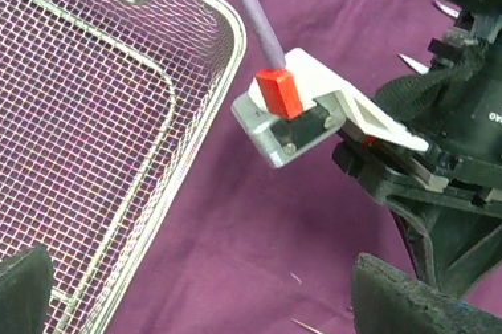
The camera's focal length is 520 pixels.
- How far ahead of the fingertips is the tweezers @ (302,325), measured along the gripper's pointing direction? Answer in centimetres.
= 7.3
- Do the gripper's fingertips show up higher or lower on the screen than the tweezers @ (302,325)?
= higher
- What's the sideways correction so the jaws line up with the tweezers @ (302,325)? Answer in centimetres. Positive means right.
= 6.5
